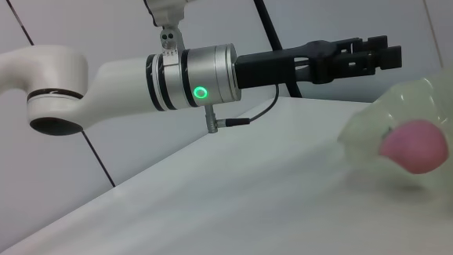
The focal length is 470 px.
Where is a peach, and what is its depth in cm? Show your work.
Location: (412, 145)
Endpoints: (404, 168), (430, 123)
Span in pixels = sqrt((430 - 404)^2 + (168 - 123)^2) = 52 px
Real span ≈ 5.2 cm
Distance = focal length * real span / span in pixels = 470 * 5.2 / 52 = 47.0 cm
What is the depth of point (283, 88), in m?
0.980
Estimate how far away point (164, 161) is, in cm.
87.5
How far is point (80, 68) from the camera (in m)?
0.489
